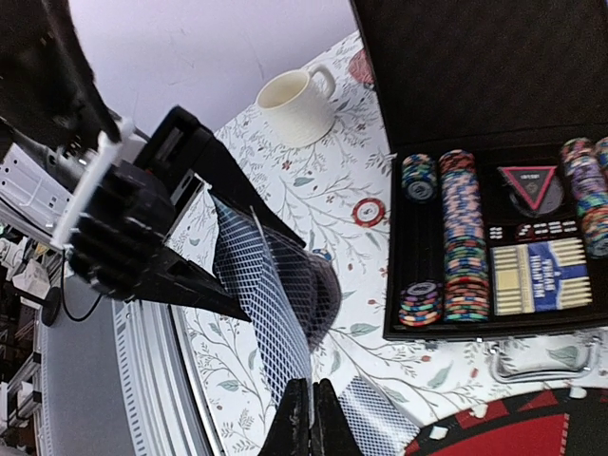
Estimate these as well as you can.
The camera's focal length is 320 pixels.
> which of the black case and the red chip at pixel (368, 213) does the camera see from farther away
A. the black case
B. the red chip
B
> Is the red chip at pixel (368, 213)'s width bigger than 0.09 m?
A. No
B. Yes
A
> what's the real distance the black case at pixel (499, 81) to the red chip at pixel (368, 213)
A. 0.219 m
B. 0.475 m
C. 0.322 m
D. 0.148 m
A
